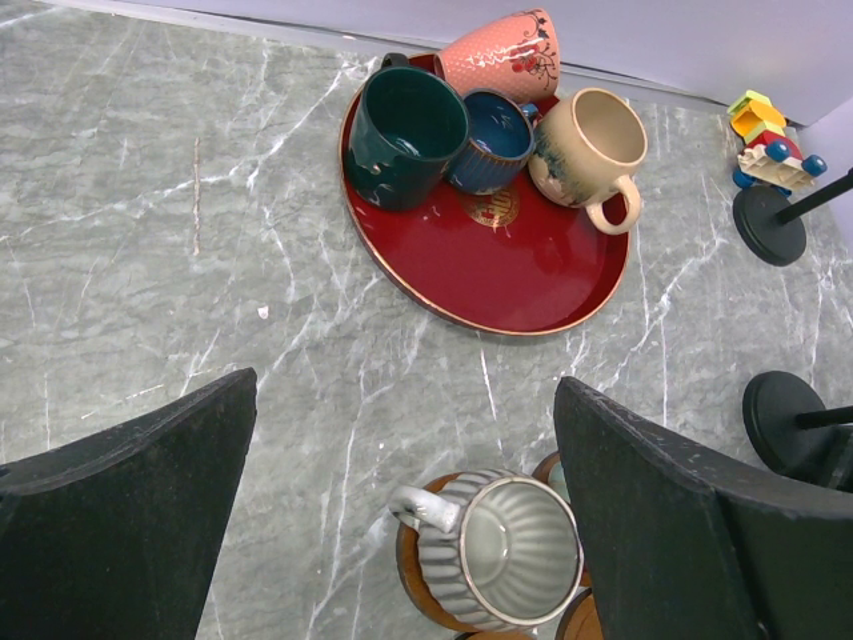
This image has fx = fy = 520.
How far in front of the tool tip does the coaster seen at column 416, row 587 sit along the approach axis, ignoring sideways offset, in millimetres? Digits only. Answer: 6
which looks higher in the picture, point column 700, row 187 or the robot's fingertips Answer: point column 700, row 187
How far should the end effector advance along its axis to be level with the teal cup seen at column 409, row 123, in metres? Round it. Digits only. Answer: 0.34
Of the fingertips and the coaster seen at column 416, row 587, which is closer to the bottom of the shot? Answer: the coaster seen at column 416, row 587
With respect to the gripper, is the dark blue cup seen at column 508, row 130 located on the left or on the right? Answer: right
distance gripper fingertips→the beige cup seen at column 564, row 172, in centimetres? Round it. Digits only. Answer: 38
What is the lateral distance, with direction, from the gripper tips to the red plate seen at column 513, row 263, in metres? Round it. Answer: right: 0.09
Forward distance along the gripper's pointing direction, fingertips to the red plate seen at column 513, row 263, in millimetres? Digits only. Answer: 276
